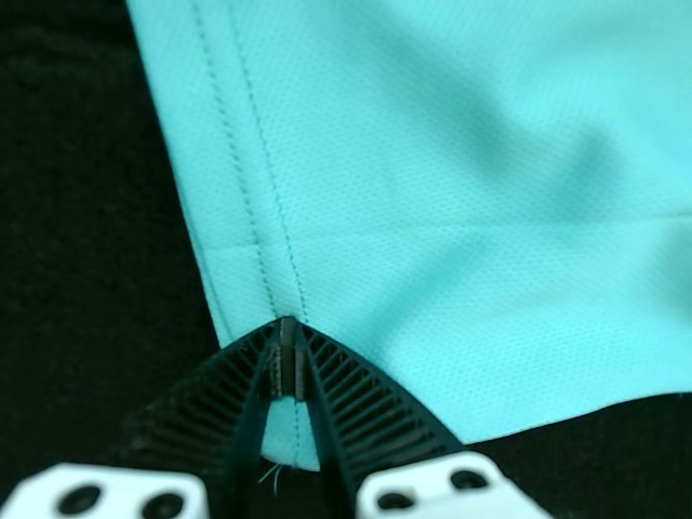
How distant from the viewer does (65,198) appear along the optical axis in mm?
147

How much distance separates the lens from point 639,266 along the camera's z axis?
0.498 ft

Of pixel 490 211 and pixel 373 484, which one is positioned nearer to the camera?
pixel 373 484

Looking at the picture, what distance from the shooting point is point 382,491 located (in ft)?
0.25

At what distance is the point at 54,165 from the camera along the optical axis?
145 millimetres

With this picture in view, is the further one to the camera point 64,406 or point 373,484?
point 64,406

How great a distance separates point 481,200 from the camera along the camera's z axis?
0.481ft

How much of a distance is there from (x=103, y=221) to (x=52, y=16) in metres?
0.06

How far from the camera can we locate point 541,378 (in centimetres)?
14.7

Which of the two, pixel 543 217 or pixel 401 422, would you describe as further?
pixel 543 217

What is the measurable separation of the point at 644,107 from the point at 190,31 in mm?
135

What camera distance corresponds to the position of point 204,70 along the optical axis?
0.13 metres

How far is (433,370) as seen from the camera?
0.465ft

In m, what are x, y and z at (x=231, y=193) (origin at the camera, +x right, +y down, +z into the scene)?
(-0.028, -0.016, 0.137)

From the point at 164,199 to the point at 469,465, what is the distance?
0.365 ft

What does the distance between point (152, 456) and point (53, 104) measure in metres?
0.11

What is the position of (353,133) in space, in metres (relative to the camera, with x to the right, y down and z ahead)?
(0.006, -0.034, 0.142)

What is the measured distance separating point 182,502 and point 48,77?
0.13 m

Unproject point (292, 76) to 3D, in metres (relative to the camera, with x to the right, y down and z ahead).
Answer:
(-0.011, -0.049, 0.138)

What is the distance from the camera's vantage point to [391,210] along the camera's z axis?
144 millimetres

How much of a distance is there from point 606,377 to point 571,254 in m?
0.04
